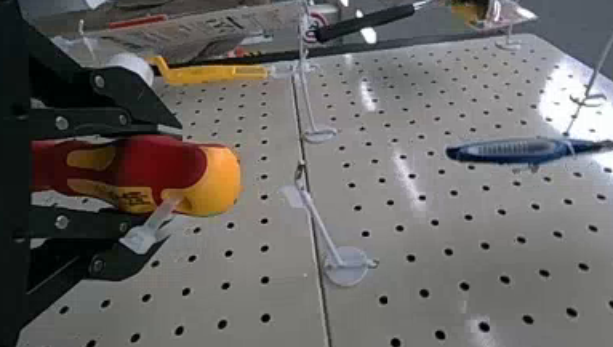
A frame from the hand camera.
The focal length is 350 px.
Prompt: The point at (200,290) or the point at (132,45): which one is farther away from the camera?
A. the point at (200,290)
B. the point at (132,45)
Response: B

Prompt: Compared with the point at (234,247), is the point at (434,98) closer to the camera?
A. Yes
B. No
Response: B

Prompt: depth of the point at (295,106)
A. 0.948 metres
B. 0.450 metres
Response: B

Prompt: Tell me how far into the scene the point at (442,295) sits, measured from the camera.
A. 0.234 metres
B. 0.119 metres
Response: A

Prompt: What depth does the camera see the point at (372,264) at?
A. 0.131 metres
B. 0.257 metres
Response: B

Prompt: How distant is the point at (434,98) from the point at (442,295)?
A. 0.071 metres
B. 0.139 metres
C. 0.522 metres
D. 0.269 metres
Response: D

